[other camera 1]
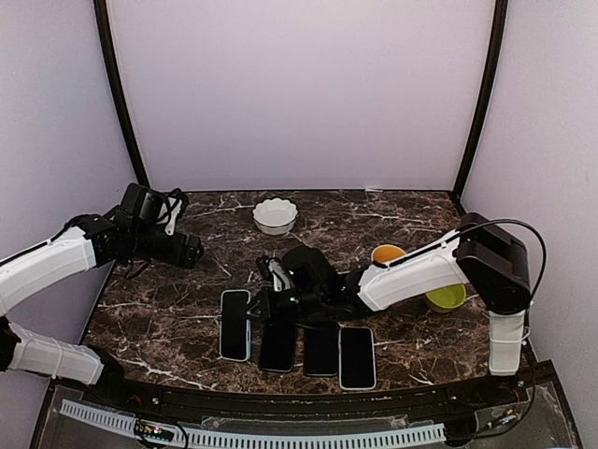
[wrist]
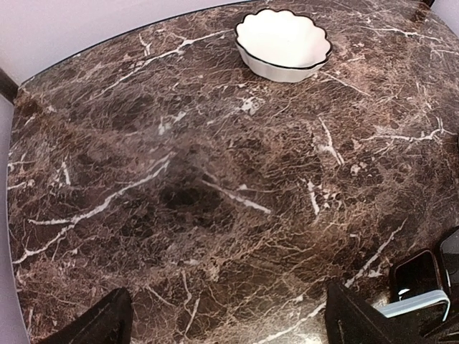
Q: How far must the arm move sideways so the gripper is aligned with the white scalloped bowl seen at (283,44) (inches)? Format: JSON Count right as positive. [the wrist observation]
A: {"right_in": 3.5}
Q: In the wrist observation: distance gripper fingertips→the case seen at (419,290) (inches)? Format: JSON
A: {"value_in": 11.1}
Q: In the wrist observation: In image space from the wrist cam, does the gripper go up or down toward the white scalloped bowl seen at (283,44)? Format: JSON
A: {"value": "up"}
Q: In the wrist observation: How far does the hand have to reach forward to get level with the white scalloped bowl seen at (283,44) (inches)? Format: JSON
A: {"value_in": 12.8}
